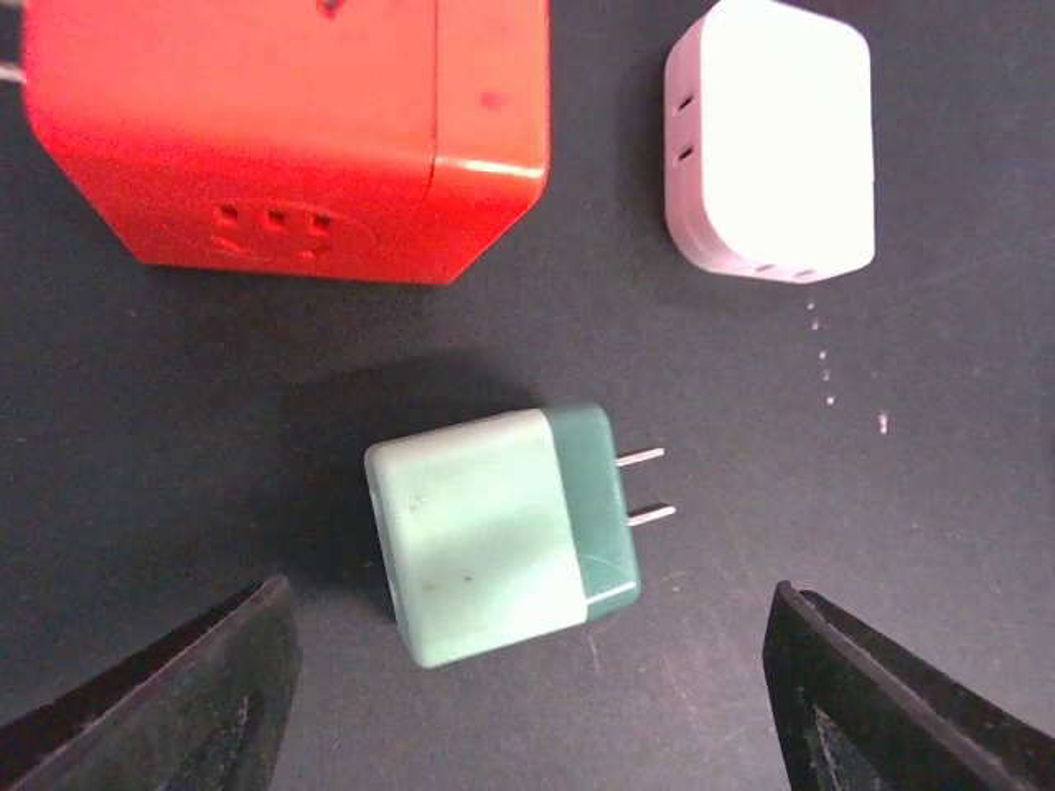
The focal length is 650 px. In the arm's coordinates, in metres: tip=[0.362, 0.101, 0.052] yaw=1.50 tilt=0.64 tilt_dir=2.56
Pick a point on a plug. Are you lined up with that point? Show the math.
Plug: at (503, 519)
Spot straight below the gripper: (495, 598)
Gap right in the picture ≈ 0.001 m
Gap up in the picture ≈ 0.014 m
Picture right, in the arm's axes = (cos(yaw), sin(yaw)) = (cos(1.50), sin(1.50)) = (0.071, 0.997)
Picture up, in the arm's axes = (-sin(yaw), cos(yaw)) = (-0.997, 0.071)
Move = gap right × picture right + gap up × picture up = 0.001 × (0.071, 0.997) + 0.014 × (-0.997, 0.071) = (-0.014, 0.002) m
New position = tip + move = (0.362, 0.101) + (-0.014, 0.002) = (0.348, 0.103) m
Distance to move = √((-0.014)² + 0.002²) = 0.014 m
Lined up (within 0.02 m)? 0.014 < 0.02, so yes
